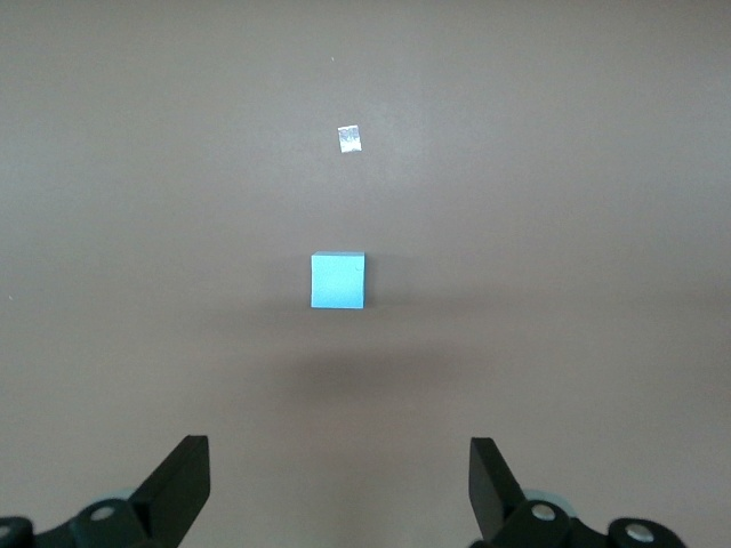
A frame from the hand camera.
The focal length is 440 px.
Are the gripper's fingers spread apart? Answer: Yes, the two fingers are spread wide apart.
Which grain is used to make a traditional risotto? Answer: Rice
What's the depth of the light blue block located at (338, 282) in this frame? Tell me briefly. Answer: Around 21.2 inches.
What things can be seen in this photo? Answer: A light blue block, a small silvery-white square and two black gripper fingers are in view on a plain greyish surface.
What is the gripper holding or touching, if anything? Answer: Nothing
